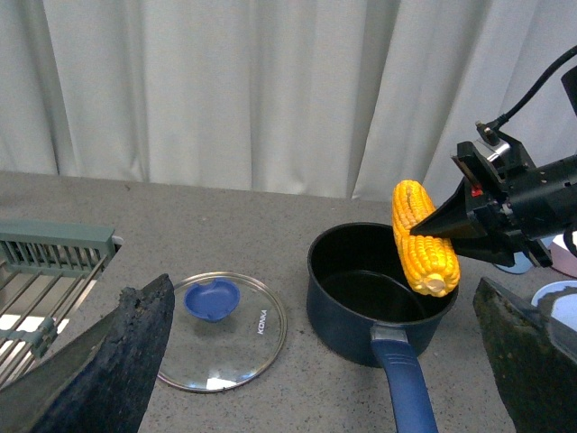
- Figure out whether the corn lies left or right of the hand.
- Right, as far as I can tell.
- Would moving the gripper 30 cm in its pointing direction leave it still before the corn? Yes or no?
- No.
